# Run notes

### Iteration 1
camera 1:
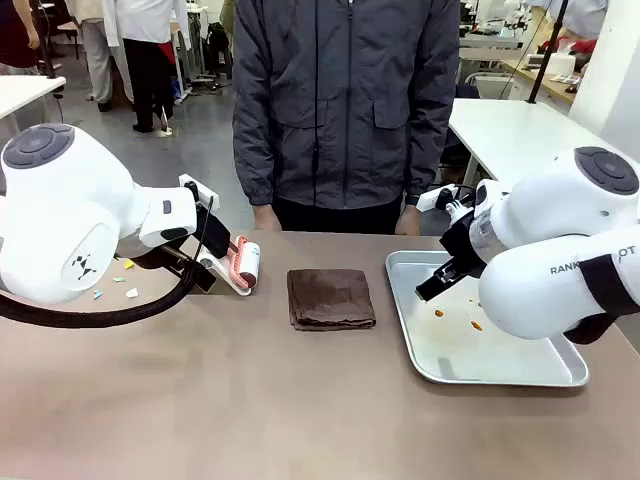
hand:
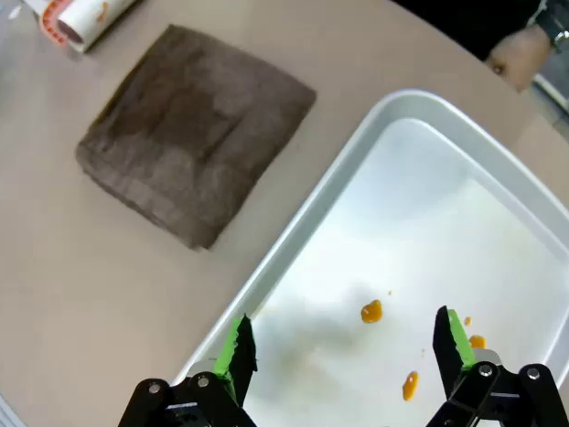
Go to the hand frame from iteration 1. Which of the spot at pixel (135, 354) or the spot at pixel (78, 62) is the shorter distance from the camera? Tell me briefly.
The spot at pixel (135, 354) is closer.

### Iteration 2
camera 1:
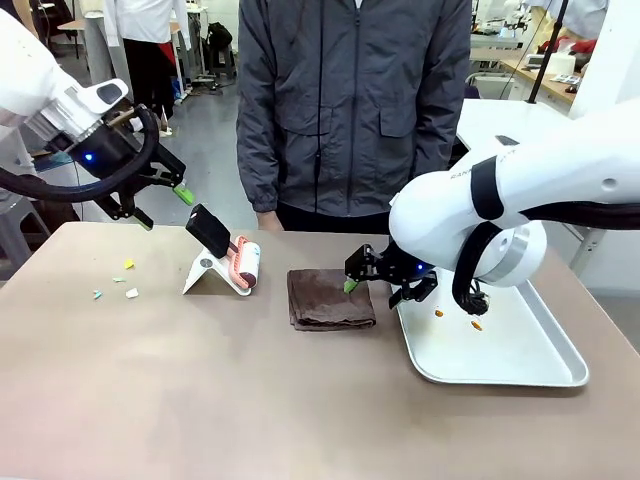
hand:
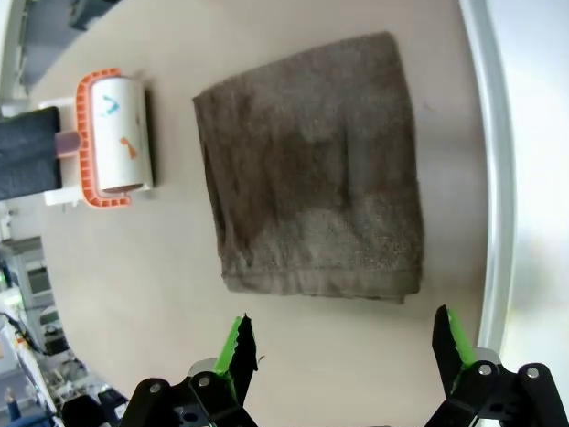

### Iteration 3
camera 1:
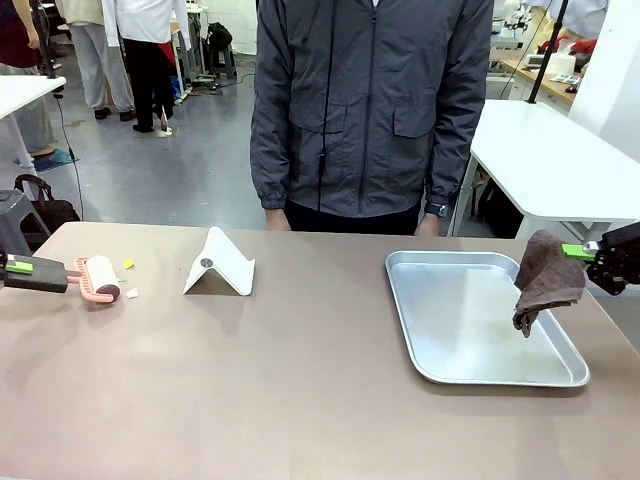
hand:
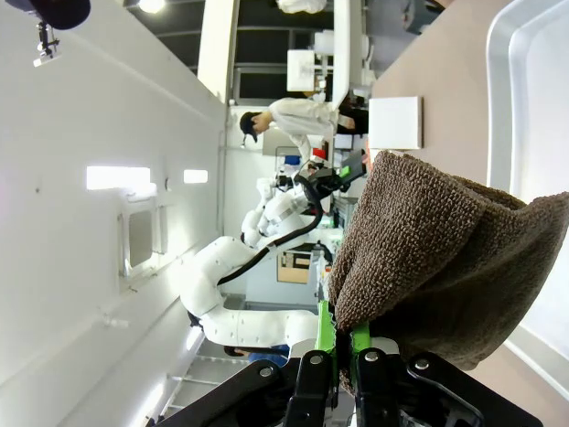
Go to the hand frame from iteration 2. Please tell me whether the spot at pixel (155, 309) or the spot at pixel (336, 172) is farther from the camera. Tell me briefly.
Looks like the spot at pixel (155, 309).
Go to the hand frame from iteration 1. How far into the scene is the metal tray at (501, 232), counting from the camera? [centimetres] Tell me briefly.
Estimated at 24.8 centimetres.
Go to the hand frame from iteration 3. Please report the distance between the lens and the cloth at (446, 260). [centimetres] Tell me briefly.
Somewhere near 9.9 centimetres.
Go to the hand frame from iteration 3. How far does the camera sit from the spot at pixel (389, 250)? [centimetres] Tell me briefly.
Close to 10.5 centimetres.
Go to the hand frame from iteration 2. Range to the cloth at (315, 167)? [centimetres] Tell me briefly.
Around 20.7 centimetres.
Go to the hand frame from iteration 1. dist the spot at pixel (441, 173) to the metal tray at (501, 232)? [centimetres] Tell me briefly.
My estimate is 7.7 centimetres.
